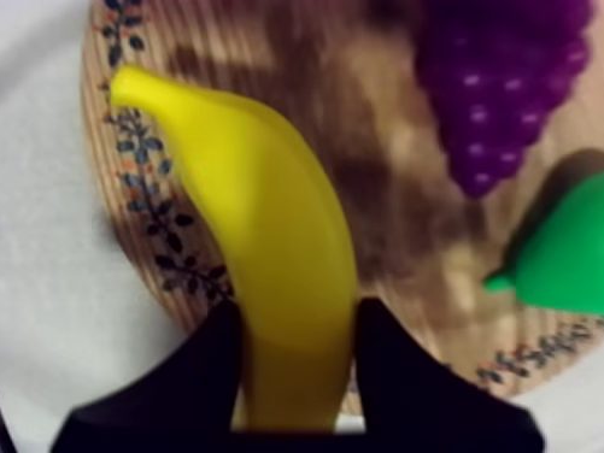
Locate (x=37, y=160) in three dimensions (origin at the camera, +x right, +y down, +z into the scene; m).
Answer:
(-0.116, -0.029, 0.181)

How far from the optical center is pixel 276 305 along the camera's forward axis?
124 mm

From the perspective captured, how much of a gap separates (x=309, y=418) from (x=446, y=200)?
10.7cm

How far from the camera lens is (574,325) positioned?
0.20 meters

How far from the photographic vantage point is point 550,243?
168mm

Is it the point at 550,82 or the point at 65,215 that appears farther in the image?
the point at 65,215

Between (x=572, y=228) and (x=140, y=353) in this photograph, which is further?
(x=140, y=353)

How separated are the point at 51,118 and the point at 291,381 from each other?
14.6 centimetres

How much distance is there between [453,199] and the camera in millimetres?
190

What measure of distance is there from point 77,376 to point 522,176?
234 millimetres

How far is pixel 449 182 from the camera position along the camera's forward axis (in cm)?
18.8

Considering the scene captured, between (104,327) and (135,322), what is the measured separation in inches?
0.67

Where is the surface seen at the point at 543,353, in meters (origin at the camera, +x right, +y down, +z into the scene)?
(0.119, 0.063, 0.205)

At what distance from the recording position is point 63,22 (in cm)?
16.5

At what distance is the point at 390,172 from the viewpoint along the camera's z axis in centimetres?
18.6

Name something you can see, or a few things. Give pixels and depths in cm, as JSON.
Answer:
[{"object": "banana", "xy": [259, 229], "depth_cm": 12.0}]

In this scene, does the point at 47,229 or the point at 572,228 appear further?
the point at 47,229

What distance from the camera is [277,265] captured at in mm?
122
